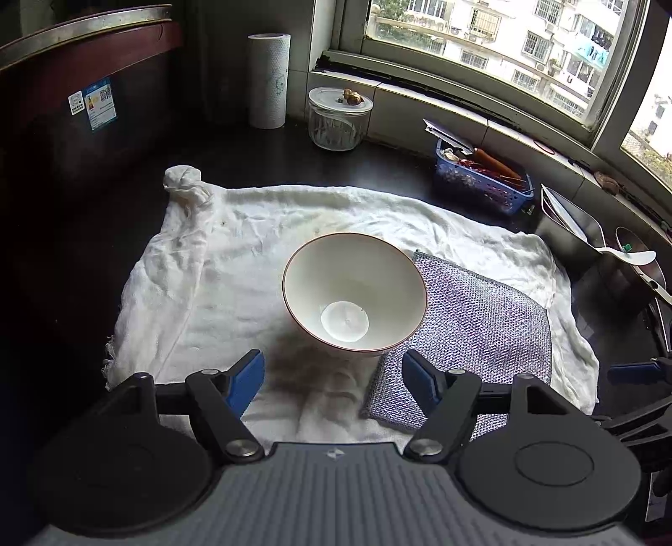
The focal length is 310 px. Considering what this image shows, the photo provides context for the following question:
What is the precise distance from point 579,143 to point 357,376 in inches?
22.46

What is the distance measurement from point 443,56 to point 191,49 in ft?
1.524

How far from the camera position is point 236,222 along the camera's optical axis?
35.6 cm

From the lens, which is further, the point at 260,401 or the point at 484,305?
the point at 484,305

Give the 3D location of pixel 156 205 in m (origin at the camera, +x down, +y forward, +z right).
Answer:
(-0.098, 0.360, -0.232)

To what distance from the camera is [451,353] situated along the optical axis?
0.278 meters

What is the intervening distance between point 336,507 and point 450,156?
48.0cm

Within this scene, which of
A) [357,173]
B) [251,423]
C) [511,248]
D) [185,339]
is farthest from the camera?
[357,173]

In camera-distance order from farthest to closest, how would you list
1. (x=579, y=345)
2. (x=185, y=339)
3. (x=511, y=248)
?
(x=511, y=248) → (x=579, y=345) → (x=185, y=339)

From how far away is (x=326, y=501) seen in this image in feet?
0.148

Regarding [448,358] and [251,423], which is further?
[448,358]

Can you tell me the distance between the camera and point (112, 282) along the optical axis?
0.283m

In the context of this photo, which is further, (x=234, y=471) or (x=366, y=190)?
(x=366, y=190)

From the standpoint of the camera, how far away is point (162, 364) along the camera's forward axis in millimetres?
238

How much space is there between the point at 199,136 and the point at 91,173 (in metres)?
0.211

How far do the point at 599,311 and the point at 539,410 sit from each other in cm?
43.0

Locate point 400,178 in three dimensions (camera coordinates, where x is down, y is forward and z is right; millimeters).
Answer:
(-157, 459, 102)

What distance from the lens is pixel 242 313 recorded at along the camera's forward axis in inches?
11.20

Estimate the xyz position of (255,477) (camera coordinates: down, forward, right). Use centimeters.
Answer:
(3.7, 5.0, -1.5)

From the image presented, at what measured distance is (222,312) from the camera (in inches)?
11.11

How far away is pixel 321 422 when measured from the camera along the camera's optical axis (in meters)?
0.231

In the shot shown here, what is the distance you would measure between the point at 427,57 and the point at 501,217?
324 millimetres

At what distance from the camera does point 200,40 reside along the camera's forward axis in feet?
1.386
